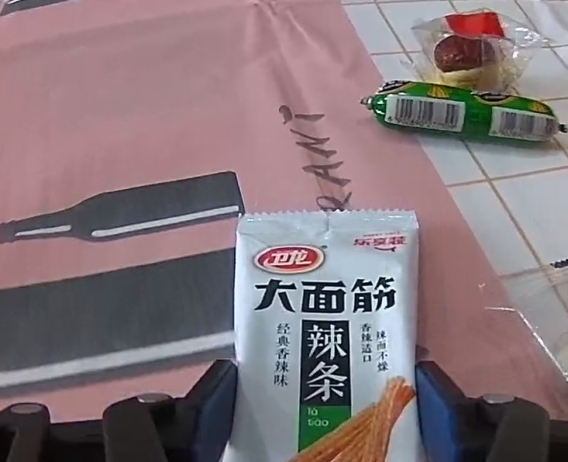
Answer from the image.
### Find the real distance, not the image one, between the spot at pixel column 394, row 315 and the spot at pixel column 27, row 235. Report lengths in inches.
~5.8 inches.

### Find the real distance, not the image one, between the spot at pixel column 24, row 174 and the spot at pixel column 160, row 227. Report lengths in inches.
~2.9 inches.

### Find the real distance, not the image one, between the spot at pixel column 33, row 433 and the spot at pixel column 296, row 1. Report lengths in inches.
~11.9 inches.

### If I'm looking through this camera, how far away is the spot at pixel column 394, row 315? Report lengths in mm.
~155 millimetres.

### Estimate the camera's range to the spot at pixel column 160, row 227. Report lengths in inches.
~8.6 inches.

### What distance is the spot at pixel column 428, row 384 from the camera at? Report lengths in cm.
~13.0 centimetres.

